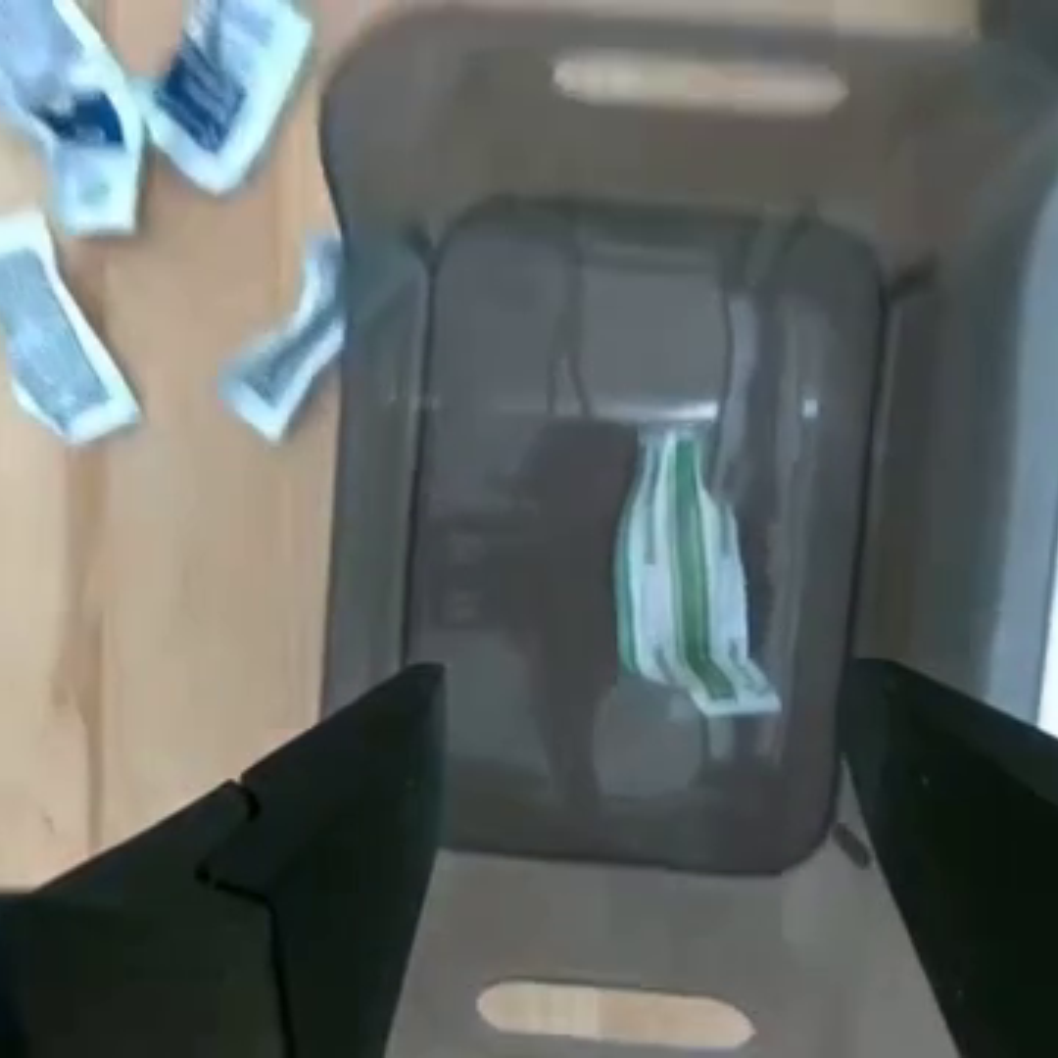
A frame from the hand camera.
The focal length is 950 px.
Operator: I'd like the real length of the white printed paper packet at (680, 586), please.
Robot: About 73 mm, I think.
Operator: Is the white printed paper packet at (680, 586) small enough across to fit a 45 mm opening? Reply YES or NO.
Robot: YES
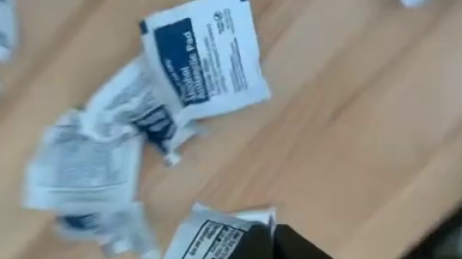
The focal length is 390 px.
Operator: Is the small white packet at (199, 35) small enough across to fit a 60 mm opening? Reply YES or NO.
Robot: YES
